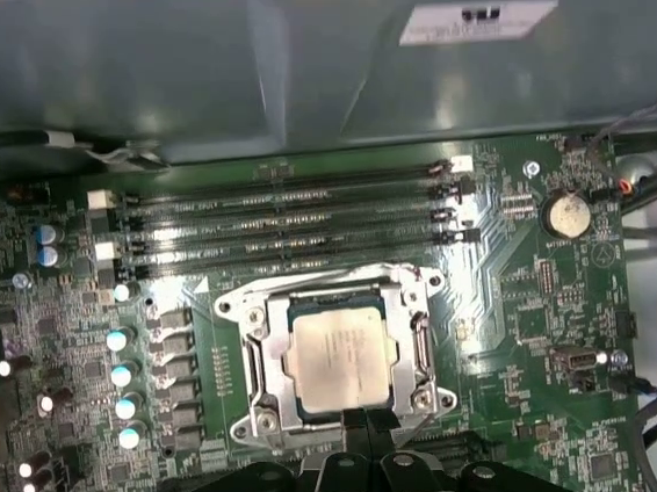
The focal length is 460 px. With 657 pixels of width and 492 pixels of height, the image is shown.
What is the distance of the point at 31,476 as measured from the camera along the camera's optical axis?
185mm

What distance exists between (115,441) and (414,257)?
0.503ft

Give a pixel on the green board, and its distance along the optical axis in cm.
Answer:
(526,319), 21.3 cm

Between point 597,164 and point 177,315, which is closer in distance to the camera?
point 177,315

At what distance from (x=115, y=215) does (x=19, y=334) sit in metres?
0.068

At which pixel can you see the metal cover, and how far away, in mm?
(416, 359), 203 mm

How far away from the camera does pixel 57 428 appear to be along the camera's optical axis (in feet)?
0.639

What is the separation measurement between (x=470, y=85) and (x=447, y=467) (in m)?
0.164

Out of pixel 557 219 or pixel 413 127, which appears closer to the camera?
pixel 413 127

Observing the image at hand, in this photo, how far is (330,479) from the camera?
103mm

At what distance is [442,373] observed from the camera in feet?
0.688

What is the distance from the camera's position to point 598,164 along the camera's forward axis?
0.216m

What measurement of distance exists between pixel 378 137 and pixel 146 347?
13.4 centimetres

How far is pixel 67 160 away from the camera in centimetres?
17.6

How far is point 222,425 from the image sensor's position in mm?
201

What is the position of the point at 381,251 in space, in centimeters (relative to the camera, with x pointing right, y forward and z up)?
(2.4, 20.6, -0.2)

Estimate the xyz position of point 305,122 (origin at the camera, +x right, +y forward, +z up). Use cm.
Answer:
(-0.8, 16.3, 4.3)

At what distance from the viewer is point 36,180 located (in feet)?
0.639

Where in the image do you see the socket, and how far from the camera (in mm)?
(338, 359), 198 mm

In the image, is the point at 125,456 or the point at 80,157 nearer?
the point at 80,157
